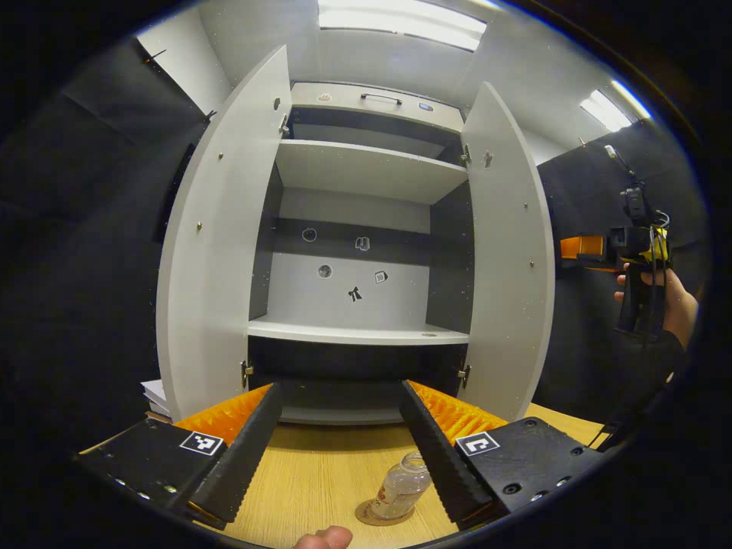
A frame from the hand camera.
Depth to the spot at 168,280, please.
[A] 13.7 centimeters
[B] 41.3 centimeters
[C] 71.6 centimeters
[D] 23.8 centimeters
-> A
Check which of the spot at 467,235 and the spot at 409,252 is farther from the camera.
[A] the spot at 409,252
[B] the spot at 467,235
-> A
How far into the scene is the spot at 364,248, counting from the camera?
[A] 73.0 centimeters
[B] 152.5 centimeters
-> A
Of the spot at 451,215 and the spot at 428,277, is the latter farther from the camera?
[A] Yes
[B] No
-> A
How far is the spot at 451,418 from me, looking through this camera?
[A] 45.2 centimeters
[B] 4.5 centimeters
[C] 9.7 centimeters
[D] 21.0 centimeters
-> C
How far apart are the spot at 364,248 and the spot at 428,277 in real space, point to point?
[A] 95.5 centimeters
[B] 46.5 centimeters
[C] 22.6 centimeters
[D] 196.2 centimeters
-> C
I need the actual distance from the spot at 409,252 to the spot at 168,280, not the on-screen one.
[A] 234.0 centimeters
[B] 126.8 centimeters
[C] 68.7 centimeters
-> C
